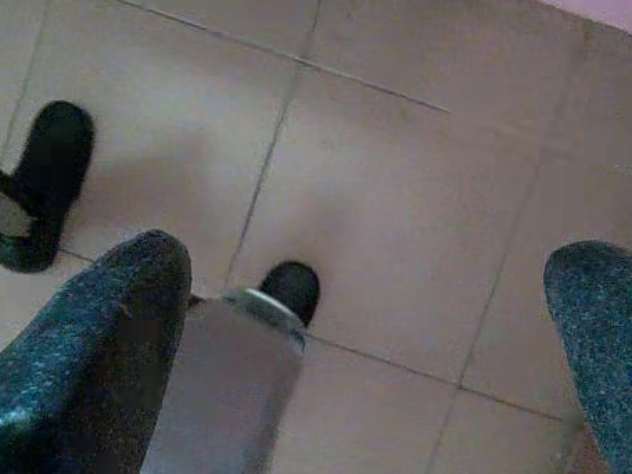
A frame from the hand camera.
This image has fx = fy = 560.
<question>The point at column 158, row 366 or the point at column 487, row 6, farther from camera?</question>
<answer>the point at column 487, row 6</answer>
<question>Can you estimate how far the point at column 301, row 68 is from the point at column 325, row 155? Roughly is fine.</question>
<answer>10cm</answer>
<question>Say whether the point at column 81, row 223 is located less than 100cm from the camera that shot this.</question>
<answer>yes</answer>
